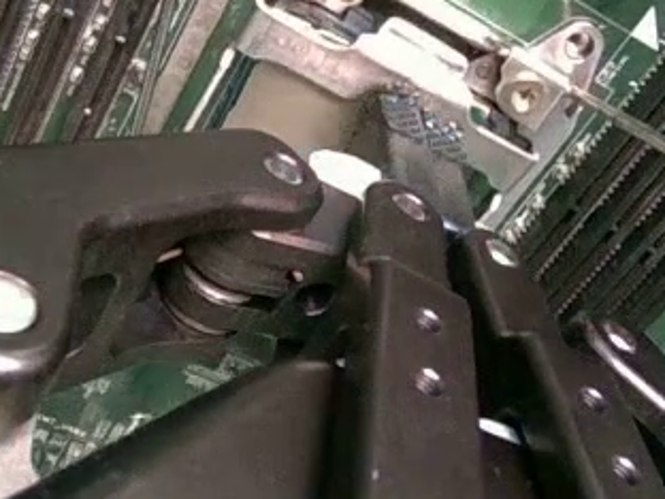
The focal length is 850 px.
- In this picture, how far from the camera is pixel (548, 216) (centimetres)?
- Around 17.8 centimetres.
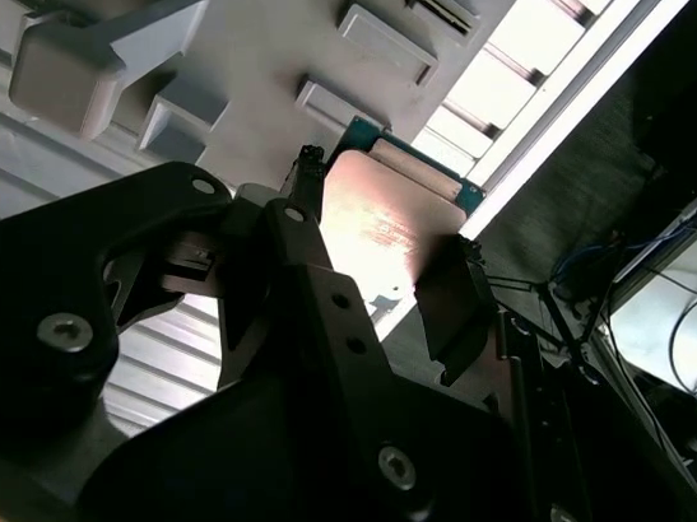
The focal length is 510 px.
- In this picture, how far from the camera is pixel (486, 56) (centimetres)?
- Around 29.0 centimetres.
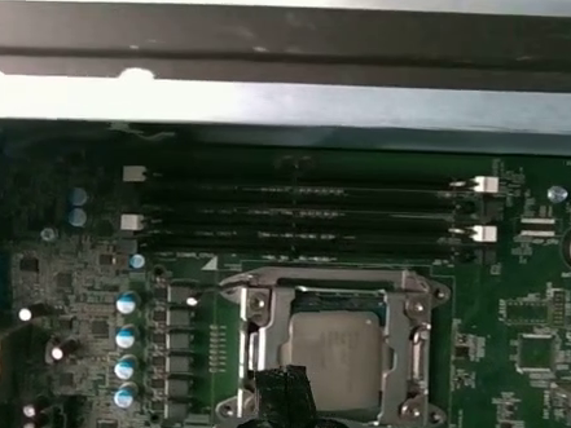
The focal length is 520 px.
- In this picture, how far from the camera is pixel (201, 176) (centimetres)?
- Around 22.7 centimetres.
